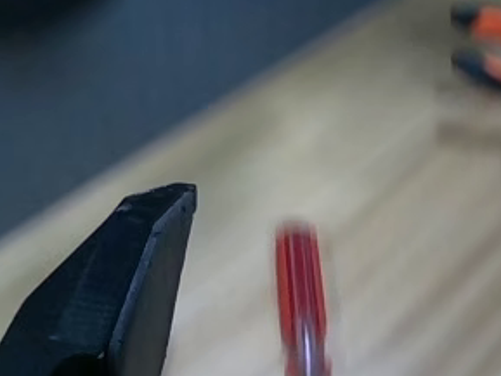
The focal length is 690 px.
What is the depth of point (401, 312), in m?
0.371
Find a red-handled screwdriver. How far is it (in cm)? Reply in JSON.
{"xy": [302, 312], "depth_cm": 36.9}
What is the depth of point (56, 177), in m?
0.348
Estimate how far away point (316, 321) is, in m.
0.365
